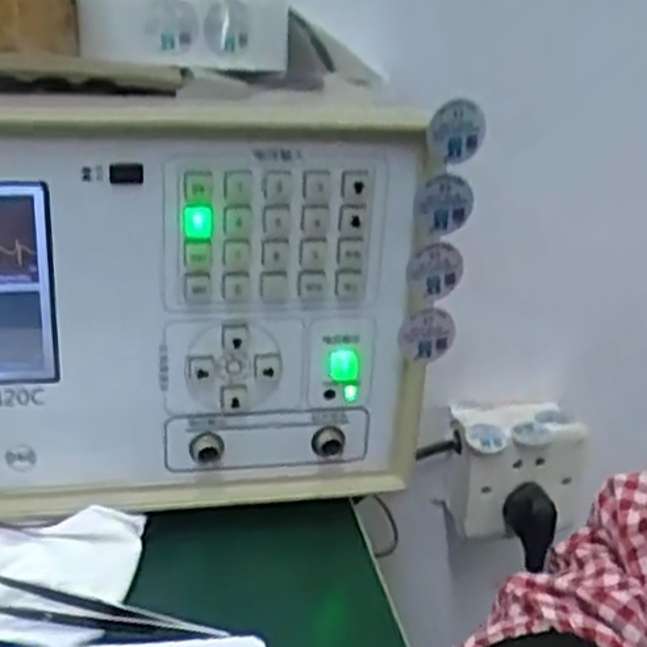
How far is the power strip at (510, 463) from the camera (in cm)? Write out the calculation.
Edges: (449, 470), (586, 471)
Real size ~ 9.8 cm
Size in pixels = sqrt((586 - 449)**2 + (471 - 470)**2) = 137 px
Focal length ~ 910 px
Depth = focal length * real size / size in pixels = 910 * 9.8 / 137 = 65.1 cm
